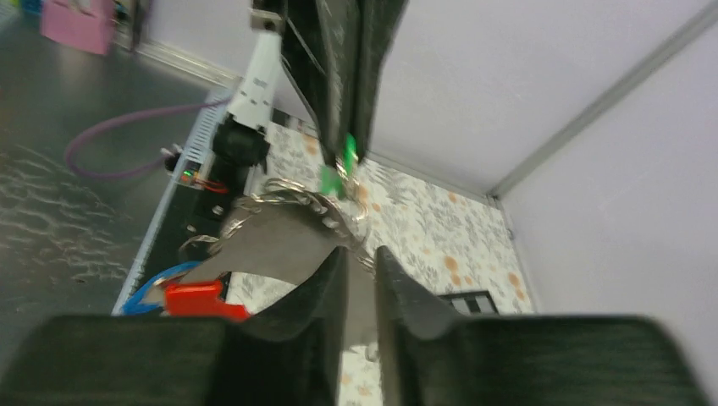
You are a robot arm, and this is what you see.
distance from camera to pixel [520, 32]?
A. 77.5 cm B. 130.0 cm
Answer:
A. 77.5 cm
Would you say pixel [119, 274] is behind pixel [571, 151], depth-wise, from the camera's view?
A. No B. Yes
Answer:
A. No
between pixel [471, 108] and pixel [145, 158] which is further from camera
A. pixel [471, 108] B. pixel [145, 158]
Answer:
A. pixel [471, 108]
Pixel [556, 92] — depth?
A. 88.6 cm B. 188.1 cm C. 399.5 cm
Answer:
A. 88.6 cm
